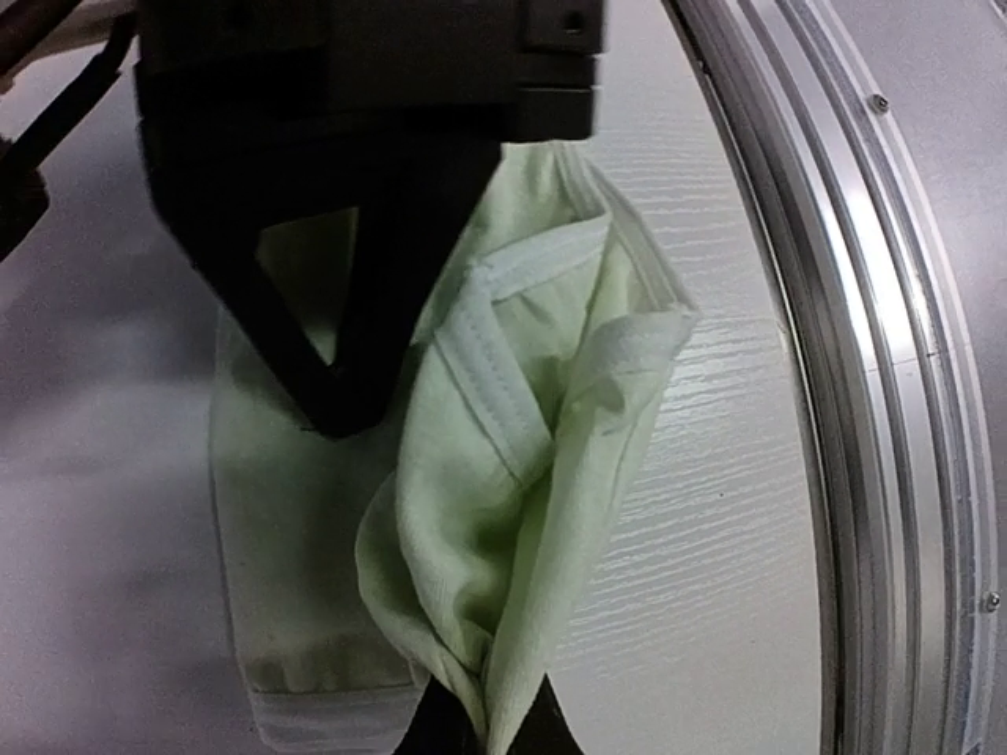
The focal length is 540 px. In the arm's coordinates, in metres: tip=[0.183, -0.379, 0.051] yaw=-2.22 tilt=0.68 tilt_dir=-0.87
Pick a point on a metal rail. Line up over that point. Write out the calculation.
Metal rail: at (880, 394)
Where the gripper would land: (458, 596)
Offset right in the image: about 0.156 m
Offset up in the image: about 0.058 m
Image right, in the arm's axes = (cos(yaw), sin(yaw)) = (cos(-2.22), sin(-2.22)) = (-0.605, -0.797)
Image up, in the arm's axes = (-sin(yaw), cos(yaw)) = (0.797, -0.605)
Move = offset right * image right + offset up * image up = 0.156 * (-0.605, -0.797) + 0.058 * (0.797, -0.605) = (-0.048, -0.159) m
New position = tip + move = (0.183, -0.379) + (-0.048, -0.159) = (0.135, -0.538) m
Length of the move = sqrt((-0.048)^2 + (-0.159)^2) = 0.166 m
Lined up before the move (within 0.02 m)? 0.166 >= 0.02, so no
